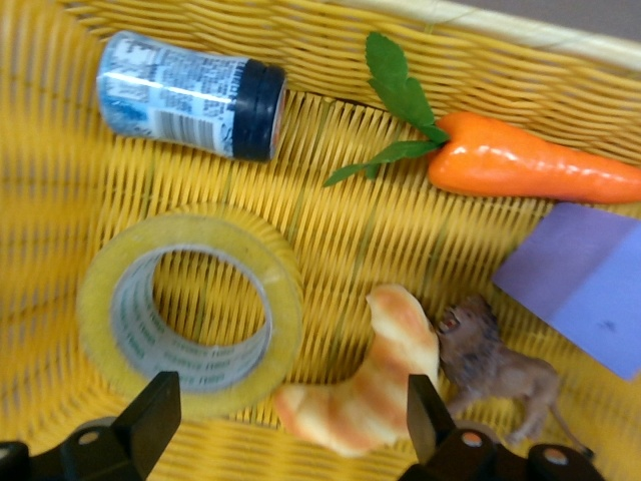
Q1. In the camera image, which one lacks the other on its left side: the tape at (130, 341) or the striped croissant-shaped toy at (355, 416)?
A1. the tape

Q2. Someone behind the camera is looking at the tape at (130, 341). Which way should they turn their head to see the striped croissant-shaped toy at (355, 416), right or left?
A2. right

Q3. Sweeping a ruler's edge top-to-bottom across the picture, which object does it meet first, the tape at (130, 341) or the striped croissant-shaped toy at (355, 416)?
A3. the tape

